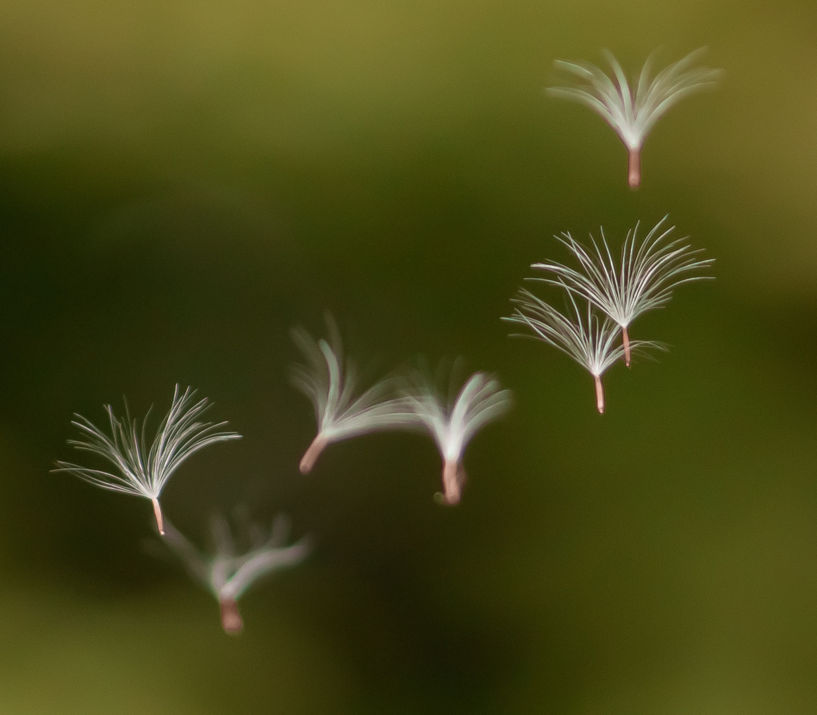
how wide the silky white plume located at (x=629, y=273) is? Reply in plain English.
My estimate is 11 mm.

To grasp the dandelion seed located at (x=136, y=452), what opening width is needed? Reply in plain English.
It's about 12 mm across.

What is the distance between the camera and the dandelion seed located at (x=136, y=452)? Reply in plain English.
I'd estimate 64 mm.

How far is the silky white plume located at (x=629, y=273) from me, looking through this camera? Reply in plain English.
It's 65 mm away.

